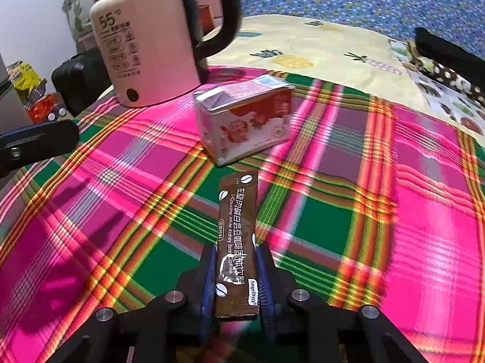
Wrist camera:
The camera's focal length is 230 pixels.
> Set the gripper width for the brown coffee sachet: how wide is it? Use m. Reply in plain English.
I'd say 0.020 meters.
> So how far is the small strawberry milk carton @ (246, 115) from the brown coffee sachet @ (238, 209)? Use m. Reply in plain English.
About 0.074 meters apart.
> Tell me how far into the scene the plaid cloth sits, measured from the camera. Use m. Reply in plain English.
Approximately 0.130 meters.
> Please tell me whether the black case or the brown coffee sachet is farther from the camera. Reply in plain English.
The black case, it's more distant.
